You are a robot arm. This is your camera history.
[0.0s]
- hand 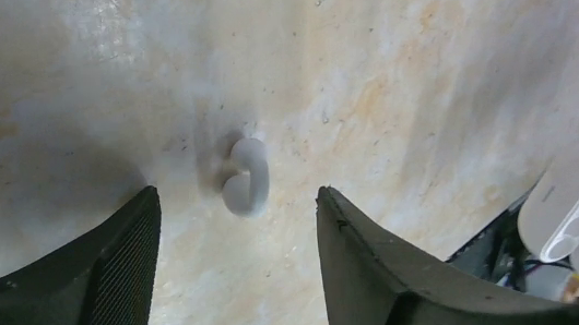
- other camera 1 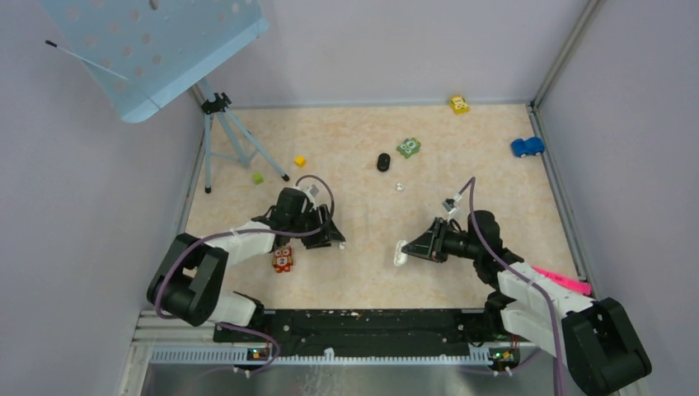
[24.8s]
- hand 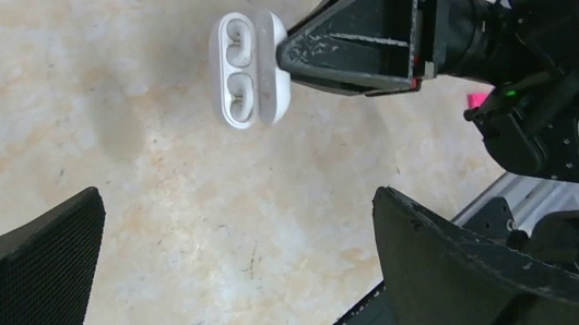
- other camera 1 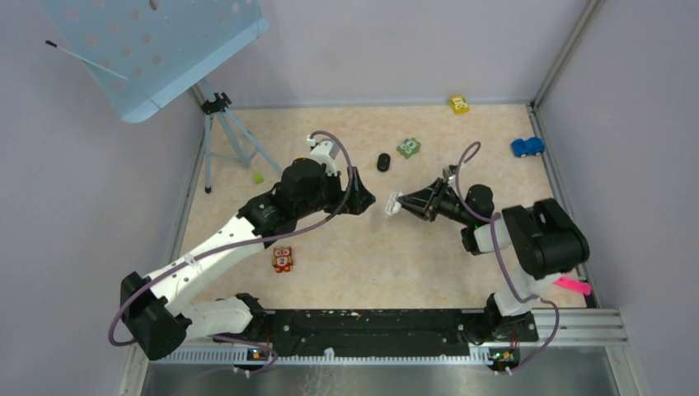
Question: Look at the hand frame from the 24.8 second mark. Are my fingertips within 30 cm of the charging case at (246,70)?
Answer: yes

